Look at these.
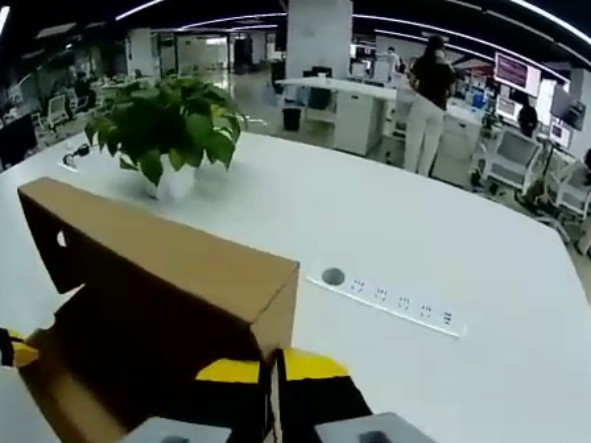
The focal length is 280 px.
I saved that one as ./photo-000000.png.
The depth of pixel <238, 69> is 554 cm.
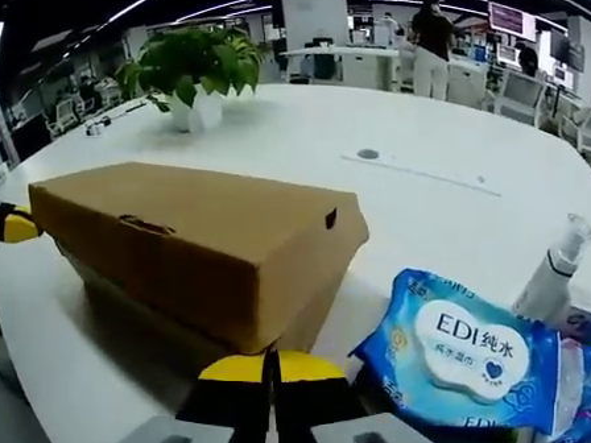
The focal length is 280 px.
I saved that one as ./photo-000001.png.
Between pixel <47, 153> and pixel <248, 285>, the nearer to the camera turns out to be pixel <248, 285>.
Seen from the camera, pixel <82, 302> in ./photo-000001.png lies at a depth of 25 cm.
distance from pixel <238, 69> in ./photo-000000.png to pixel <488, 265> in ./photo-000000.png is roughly 639 cm
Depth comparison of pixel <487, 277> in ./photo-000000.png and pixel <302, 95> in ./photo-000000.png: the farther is pixel <302, 95> in ./photo-000000.png.
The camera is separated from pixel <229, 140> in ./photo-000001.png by 59 cm.
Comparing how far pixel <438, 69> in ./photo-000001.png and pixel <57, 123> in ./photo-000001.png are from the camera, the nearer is pixel <438, 69> in ./photo-000001.png.
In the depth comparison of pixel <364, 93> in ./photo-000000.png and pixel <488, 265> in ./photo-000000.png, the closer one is pixel <488, 265> in ./photo-000000.png.
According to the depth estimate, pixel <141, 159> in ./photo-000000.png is 48 cm from the camera.
